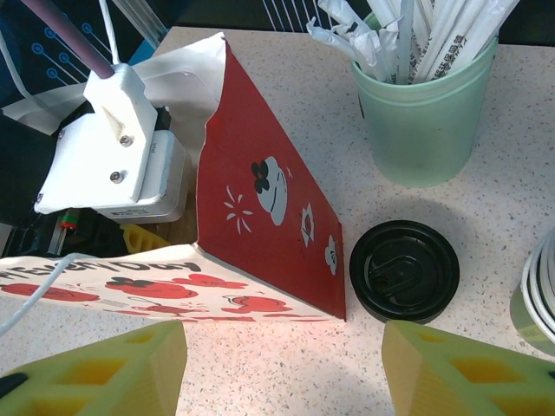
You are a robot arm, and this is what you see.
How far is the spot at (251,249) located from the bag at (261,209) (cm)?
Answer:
2.4
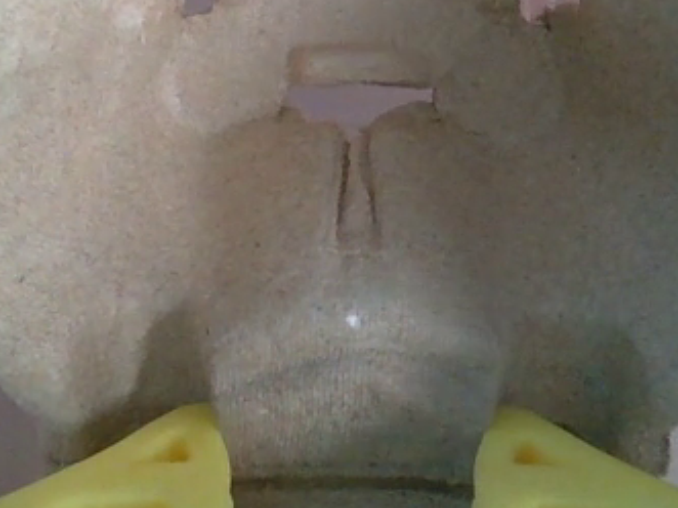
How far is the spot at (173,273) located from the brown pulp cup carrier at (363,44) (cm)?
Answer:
3.8
